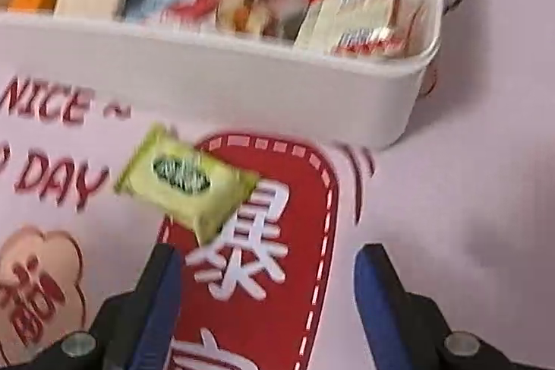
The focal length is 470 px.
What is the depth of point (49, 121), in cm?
30.6
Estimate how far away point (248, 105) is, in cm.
25.2
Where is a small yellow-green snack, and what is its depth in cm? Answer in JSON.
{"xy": [197, 188], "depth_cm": 24.5}
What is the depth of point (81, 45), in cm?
24.7
